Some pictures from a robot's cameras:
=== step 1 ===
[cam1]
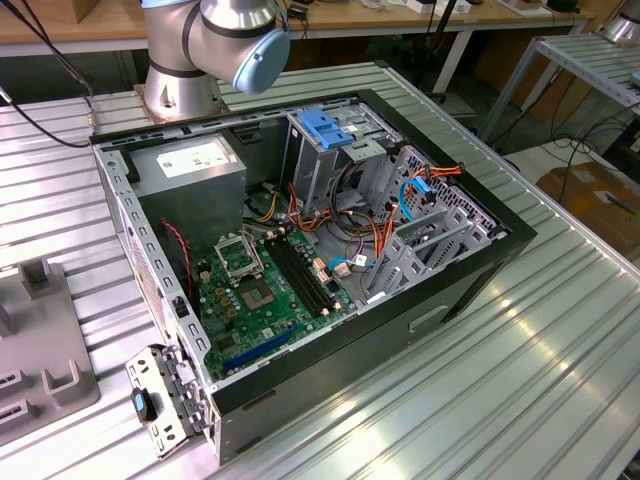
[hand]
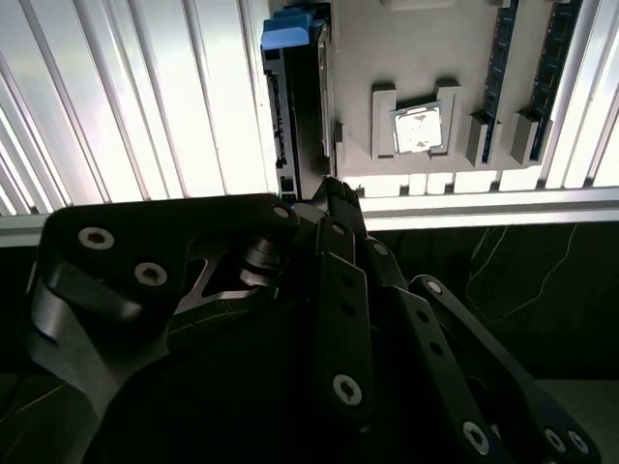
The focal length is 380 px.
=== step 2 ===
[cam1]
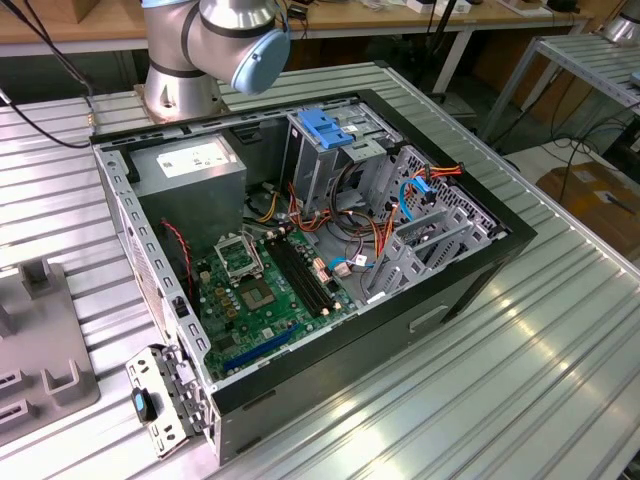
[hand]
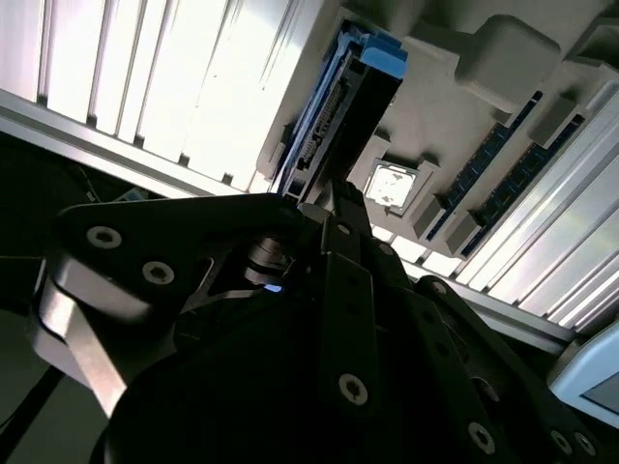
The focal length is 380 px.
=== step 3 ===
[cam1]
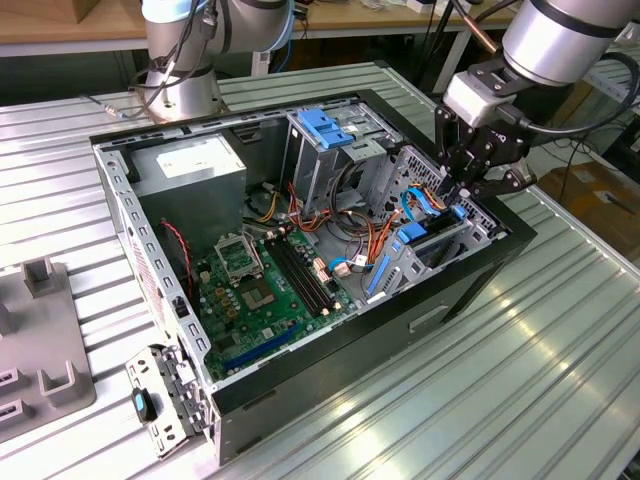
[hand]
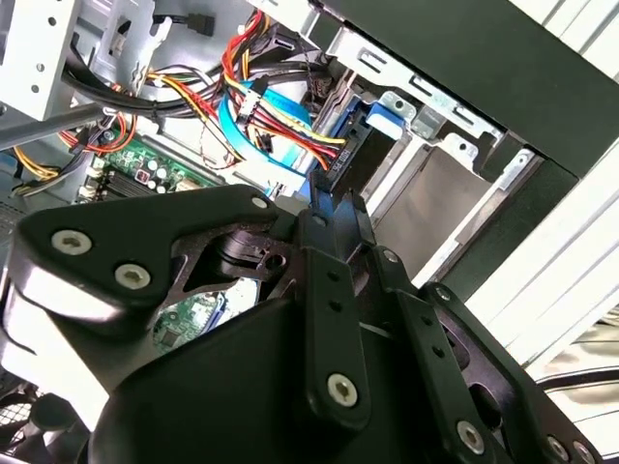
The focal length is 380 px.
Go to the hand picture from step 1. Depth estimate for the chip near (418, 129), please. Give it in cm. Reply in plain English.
The chip near (418, 129) lies at roughly 29.2 cm from the camera.
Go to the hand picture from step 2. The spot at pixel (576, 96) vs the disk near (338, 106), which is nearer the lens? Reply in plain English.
Checking the spot at pixel (576, 96) against the disk near (338, 106), the one with less depth is the disk near (338, 106).
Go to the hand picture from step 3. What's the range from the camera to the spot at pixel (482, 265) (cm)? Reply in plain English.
The z-distance from the camera to the spot at pixel (482, 265) is 18.3 cm.
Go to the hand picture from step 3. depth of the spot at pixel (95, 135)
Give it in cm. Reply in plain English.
The depth of the spot at pixel (95, 135) is 30.7 cm.
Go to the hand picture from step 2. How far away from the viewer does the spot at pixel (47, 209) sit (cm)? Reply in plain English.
The camera is separated from the spot at pixel (47, 209) by 129.1 cm.
